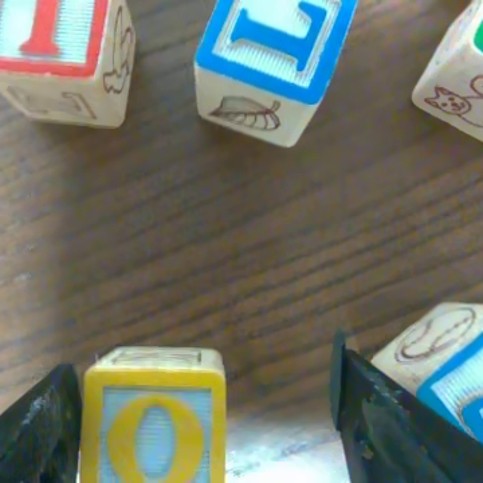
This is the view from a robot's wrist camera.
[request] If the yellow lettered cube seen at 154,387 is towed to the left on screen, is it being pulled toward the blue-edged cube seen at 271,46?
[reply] no
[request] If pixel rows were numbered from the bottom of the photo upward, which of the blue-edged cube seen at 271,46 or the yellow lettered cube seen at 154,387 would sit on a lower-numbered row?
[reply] the yellow lettered cube
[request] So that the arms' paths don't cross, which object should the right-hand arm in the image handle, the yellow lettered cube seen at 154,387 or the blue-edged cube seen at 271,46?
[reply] the blue-edged cube
